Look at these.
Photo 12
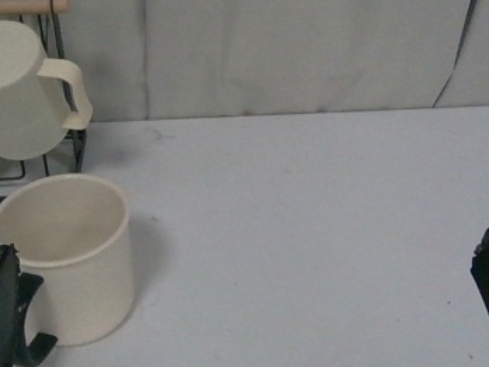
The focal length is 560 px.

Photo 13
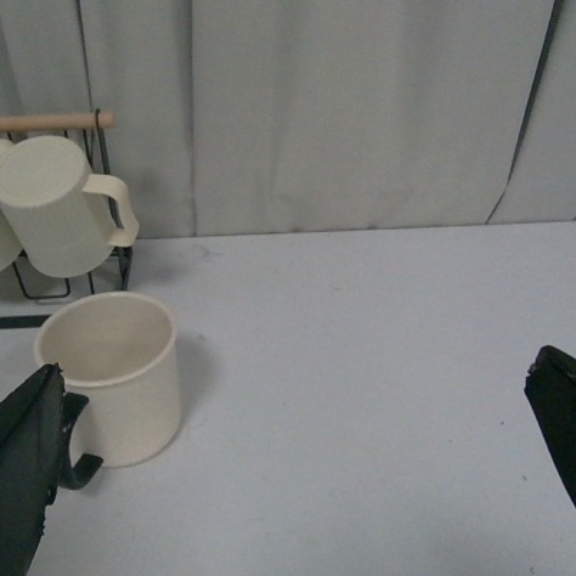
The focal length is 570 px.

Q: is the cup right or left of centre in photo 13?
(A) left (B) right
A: (A) left
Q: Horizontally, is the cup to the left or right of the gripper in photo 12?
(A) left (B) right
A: (A) left
